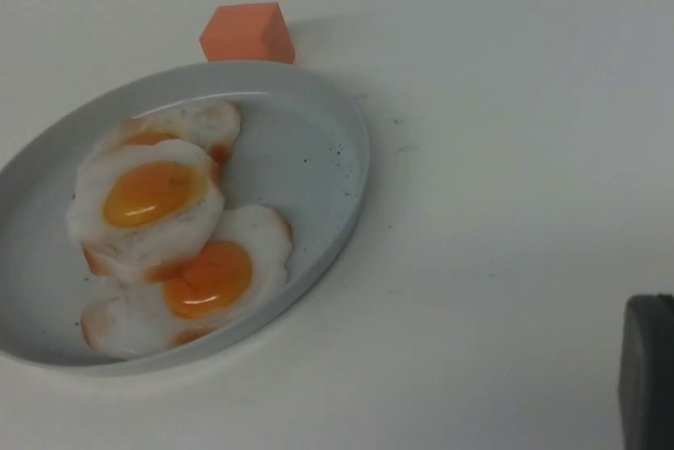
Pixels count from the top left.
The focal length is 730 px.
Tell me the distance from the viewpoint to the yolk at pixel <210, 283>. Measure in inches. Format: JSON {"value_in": 11.7}
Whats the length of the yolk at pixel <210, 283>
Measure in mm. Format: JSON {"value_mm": 37}
